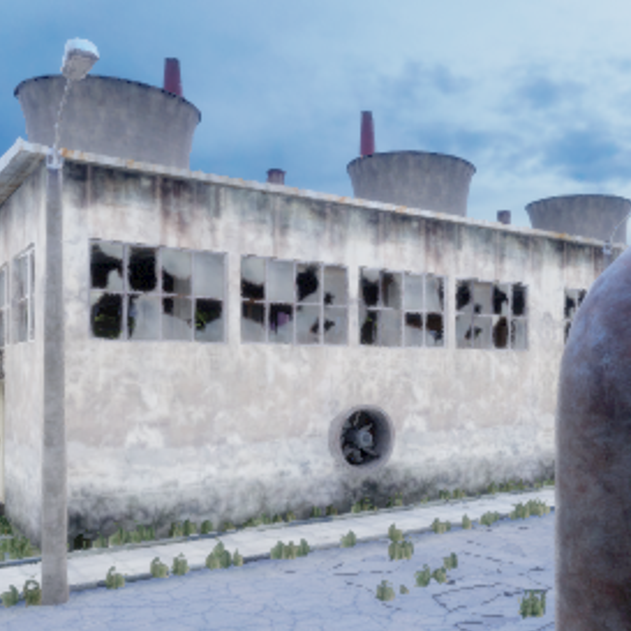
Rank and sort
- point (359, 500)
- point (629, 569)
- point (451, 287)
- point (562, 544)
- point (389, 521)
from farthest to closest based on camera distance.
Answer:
point (451, 287) > point (359, 500) > point (389, 521) > point (562, 544) > point (629, 569)

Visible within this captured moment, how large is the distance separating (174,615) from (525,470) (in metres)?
17.2

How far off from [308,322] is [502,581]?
29.8m

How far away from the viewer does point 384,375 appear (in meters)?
24.6

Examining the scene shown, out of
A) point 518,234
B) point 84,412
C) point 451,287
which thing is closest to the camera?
point 84,412

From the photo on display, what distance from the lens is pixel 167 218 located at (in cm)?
2158

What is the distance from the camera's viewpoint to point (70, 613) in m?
14.6

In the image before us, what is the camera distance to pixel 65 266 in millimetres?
20252

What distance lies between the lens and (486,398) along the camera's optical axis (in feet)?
87.7

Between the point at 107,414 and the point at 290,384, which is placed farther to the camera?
the point at 290,384

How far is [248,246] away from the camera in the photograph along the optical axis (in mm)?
22644

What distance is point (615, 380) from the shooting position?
132 inches

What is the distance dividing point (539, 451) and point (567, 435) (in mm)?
25998

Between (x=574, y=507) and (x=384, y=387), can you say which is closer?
(x=574, y=507)

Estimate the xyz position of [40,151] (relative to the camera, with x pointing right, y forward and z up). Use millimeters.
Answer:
(-6443, 19770, 3867)

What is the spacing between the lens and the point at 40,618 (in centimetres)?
1442

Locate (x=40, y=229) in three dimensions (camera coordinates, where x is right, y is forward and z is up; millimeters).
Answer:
(-6782, 20608, 2061)

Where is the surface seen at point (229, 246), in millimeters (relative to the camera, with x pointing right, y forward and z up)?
(-2286, 22363, 1906)

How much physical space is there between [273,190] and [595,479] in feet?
65.5

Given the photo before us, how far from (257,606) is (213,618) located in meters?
0.93

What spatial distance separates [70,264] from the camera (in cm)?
2030

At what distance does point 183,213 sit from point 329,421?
756 cm

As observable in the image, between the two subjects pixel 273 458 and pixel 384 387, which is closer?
pixel 273 458
